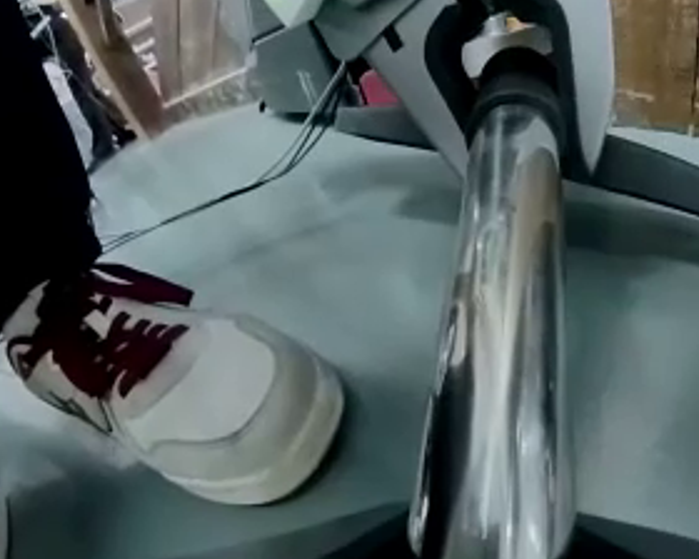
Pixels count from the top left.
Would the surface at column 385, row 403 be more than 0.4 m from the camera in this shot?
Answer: No
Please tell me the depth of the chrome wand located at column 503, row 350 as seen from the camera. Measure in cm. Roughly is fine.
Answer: 8
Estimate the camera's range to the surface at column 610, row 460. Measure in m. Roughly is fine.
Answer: 0.12
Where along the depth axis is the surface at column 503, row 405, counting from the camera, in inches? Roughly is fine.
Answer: 3
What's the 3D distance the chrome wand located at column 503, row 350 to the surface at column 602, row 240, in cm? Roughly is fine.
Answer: 17
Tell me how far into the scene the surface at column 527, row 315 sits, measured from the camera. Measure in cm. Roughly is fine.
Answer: 9
